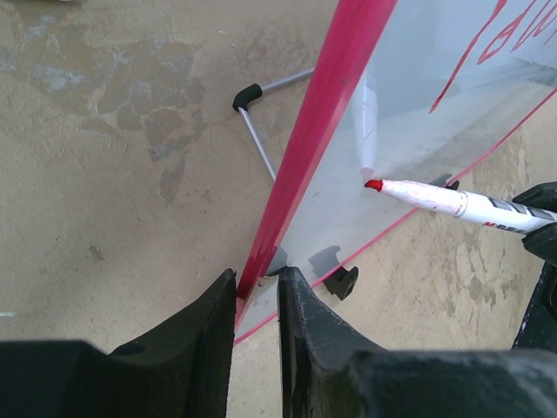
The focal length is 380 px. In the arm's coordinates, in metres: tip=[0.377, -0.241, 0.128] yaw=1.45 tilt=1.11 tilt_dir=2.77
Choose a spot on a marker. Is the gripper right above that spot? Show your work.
Marker: at (486, 211)
Going straight down, the gripper lands at: (191, 280)
Gap right in the picture ≈ 0.057 m
Gap up in the picture ≈ 0.019 m
Picture right, in the arm's axes = (cos(yaw), sin(yaw)) = (cos(1.45), sin(1.45)) = (0.121, 0.993)
Picture up, in the arm's axes = (-sin(yaw), cos(yaw)) = (-0.993, 0.121)
Move = gap right × picture right + gap up × picture up = 0.057 × (0.121, 0.993) + 0.019 × (-0.993, 0.121) = (-0.012, 0.059) m
Target = tip + move = (0.377, -0.241) + (-0.012, 0.059) = (0.365, -0.182) m
Length of the move = √((-0.012)² + 0.059²) = 0.060 m
Lined up (within 0.02 m)? 0.060 ≥ 0.02, so no
